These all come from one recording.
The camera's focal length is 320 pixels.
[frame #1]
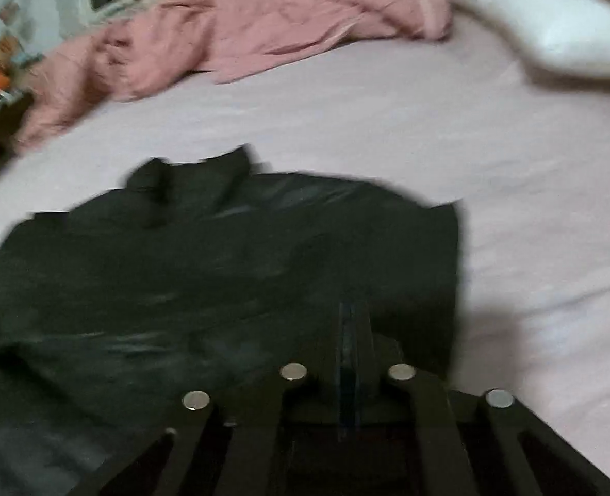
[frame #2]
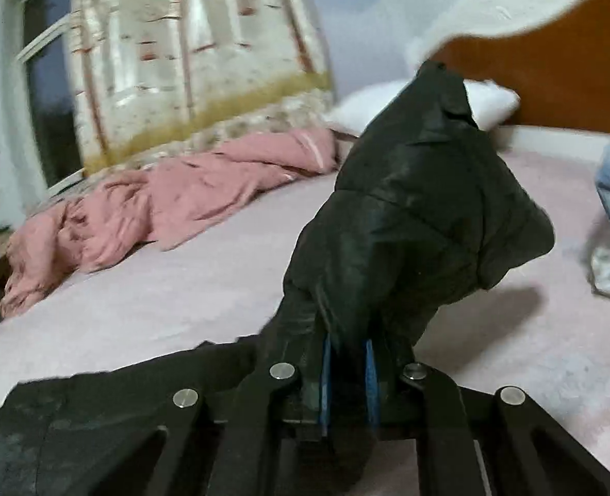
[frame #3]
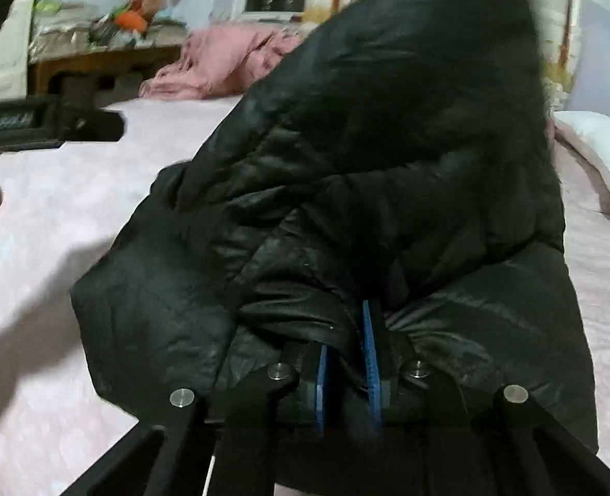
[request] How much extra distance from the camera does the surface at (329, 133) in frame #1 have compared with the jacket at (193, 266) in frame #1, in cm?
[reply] 15.3 centimetres
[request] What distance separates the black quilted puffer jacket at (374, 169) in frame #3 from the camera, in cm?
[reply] 11.5 centimetres
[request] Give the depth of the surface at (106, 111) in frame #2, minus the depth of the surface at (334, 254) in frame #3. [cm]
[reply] 103.7 centimetres
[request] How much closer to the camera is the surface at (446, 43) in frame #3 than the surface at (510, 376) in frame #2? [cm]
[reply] 11.4 centimetres
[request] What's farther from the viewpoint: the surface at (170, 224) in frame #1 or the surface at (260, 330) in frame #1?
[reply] The surface at (170, 224) in frame #1
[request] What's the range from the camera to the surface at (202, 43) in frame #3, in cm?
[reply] 95.1 centimetres
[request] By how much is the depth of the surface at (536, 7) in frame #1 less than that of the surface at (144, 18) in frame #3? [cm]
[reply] 95.4 centimetres
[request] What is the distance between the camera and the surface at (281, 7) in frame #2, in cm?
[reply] 102.6 centimetres
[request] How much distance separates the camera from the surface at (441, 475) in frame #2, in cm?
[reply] 4.3 centimetres
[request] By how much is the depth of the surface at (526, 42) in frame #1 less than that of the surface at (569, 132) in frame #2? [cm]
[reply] 13.8 centimetres
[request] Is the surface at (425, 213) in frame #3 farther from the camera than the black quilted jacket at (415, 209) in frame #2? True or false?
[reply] True
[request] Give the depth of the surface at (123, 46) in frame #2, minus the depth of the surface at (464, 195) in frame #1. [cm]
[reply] 76.5 centimetres
